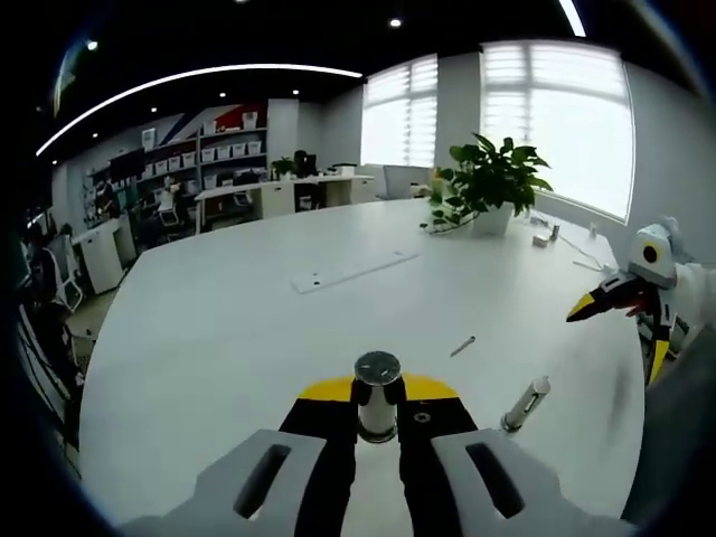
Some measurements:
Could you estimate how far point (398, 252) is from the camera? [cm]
roughly 56.9 cm
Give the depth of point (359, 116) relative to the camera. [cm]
roughly 375.0 cm
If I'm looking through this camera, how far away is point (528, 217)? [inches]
roughly 45.7 in
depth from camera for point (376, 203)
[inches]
roughly 46.3 in
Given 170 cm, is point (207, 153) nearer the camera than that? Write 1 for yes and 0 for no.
0
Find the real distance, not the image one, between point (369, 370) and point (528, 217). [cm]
roughly 145.7 cm
